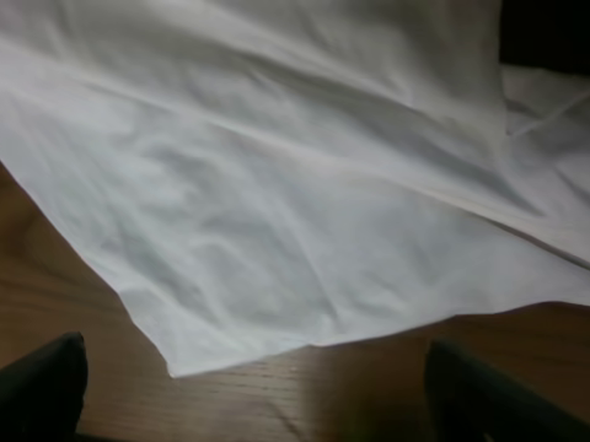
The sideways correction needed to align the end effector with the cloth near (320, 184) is 40 mm to the right.
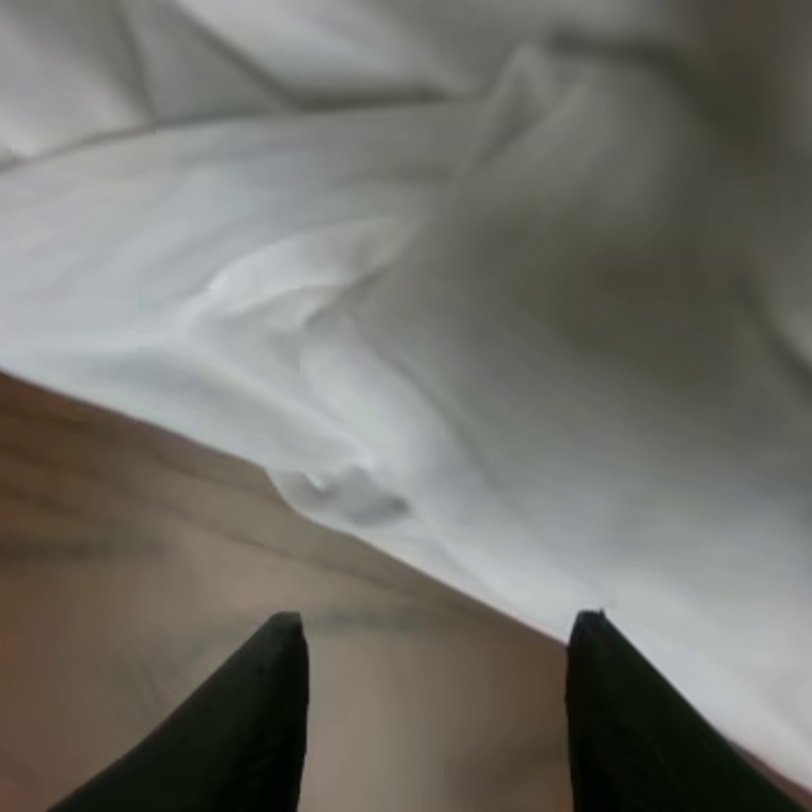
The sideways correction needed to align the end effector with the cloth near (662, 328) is 53 mm to the right.
